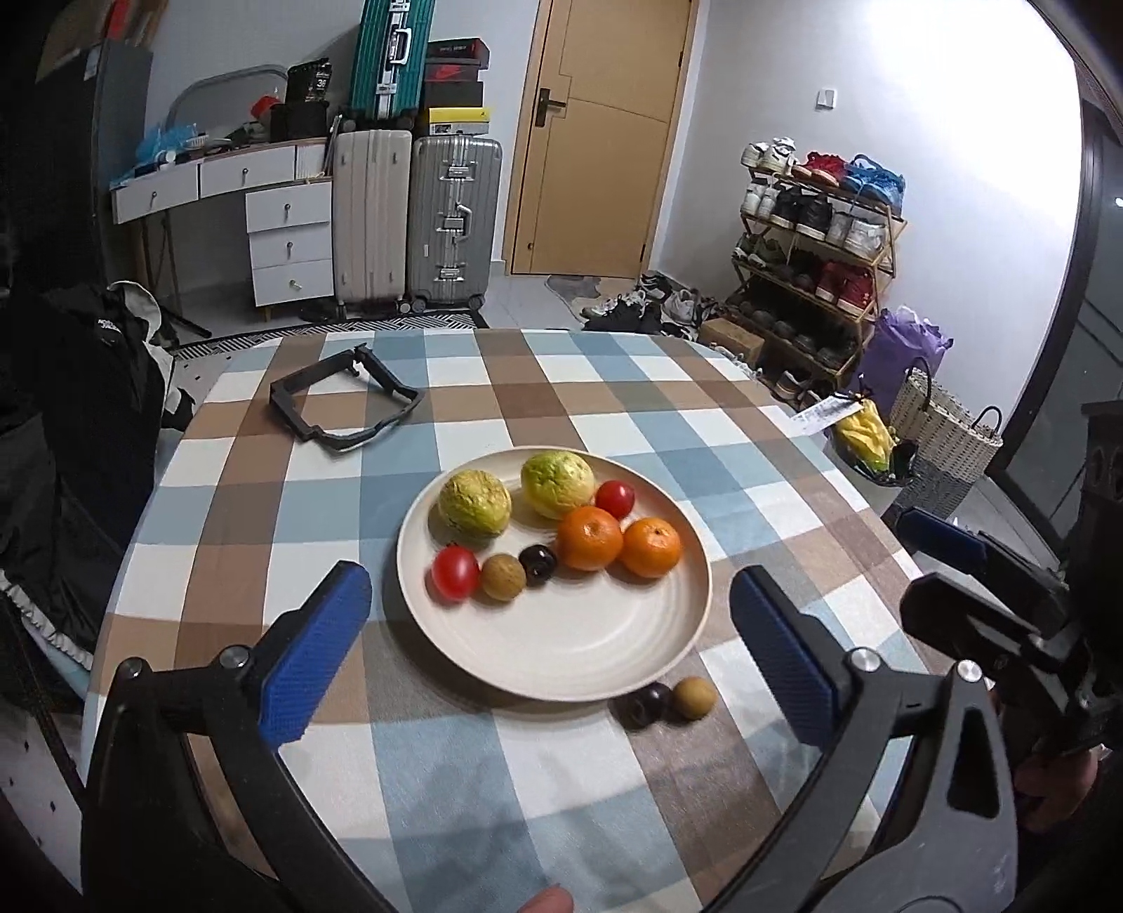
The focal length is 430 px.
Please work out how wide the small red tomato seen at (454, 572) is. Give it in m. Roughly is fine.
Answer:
0.03
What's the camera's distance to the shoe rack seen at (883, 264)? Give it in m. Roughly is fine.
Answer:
1.12
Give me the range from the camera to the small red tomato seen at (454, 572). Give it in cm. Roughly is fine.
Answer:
23
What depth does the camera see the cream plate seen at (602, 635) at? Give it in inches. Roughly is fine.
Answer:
9
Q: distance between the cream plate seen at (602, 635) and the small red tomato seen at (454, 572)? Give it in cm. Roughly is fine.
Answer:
10
